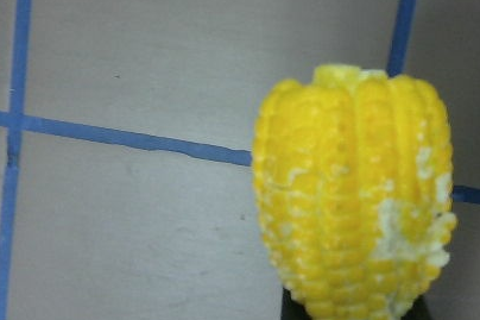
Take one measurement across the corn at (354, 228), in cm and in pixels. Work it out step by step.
Real size ≈ 4.8 cm
Opposite edges: (261, 234), (456, 222)
Size in pixels = √((456 − 261)² + (234 − 222)²) = 195 px
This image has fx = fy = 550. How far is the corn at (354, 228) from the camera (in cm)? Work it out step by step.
Distance = focal length × real size ÷ size in pixels = 550 × 4.8 ÷ 195 = 13.5 cm
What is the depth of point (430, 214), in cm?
12.9
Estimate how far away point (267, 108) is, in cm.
13.9
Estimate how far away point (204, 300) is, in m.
0.372
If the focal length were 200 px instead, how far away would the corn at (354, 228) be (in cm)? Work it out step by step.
Distance = focal length × real size ÷ size in pixels = 200 × 4.8 ÷ 195 = 4.9 cm
